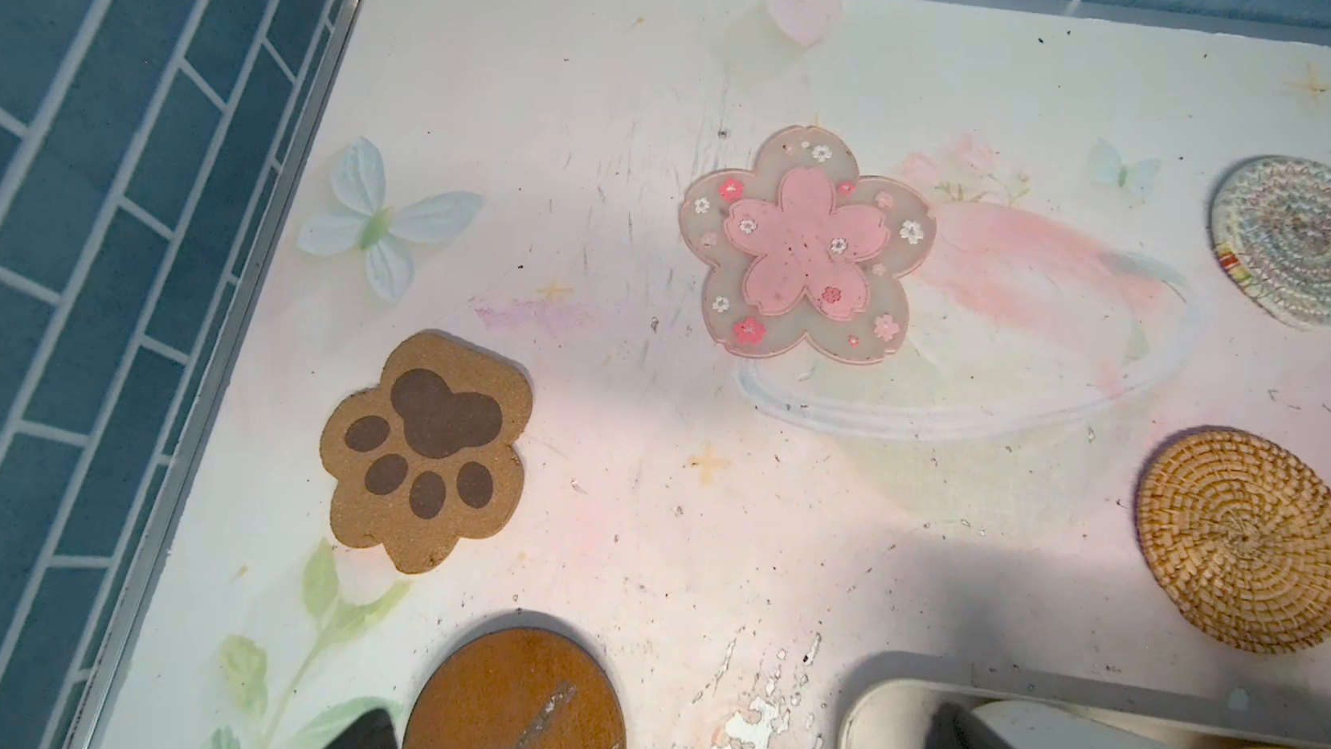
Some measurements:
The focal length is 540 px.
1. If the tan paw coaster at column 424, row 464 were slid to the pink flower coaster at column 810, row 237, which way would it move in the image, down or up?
up
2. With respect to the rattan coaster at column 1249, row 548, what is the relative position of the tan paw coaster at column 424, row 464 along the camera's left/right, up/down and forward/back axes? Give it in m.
left: 0.443 meters, up: 0.038 meters, forward: 0.019 meters
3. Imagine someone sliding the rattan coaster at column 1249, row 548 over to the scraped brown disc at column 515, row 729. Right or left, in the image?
left
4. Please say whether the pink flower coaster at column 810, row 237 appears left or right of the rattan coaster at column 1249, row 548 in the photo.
left
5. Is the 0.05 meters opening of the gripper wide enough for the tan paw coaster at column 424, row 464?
no
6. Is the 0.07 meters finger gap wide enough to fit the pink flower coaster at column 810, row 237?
no
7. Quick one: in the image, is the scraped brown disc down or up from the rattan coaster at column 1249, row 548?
down
